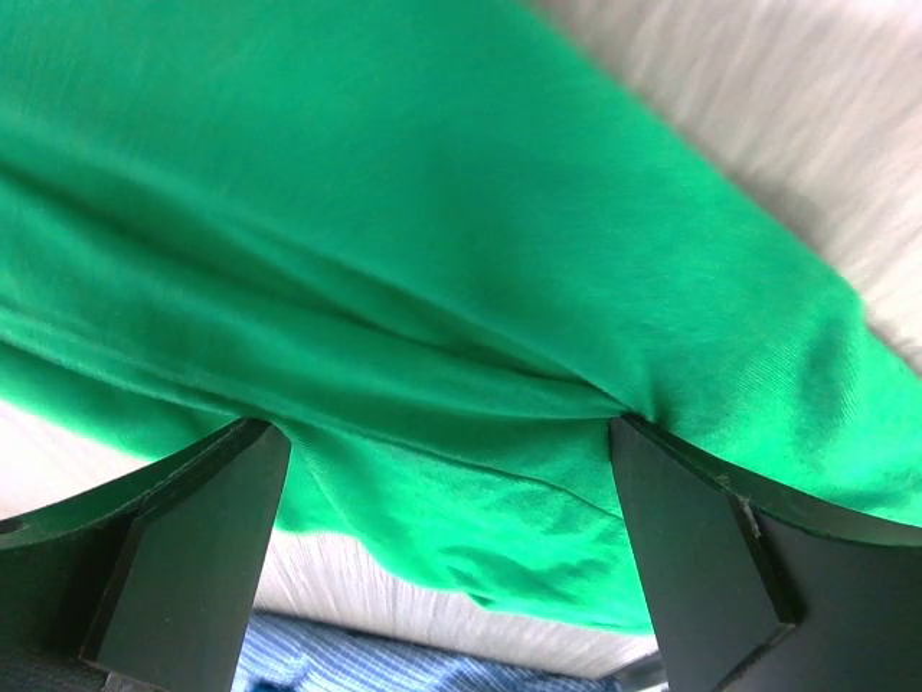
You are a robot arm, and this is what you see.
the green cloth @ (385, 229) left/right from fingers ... 1 cm left
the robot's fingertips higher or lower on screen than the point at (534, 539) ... higher
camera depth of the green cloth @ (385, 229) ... 11 cm
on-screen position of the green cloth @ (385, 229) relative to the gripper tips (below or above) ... above
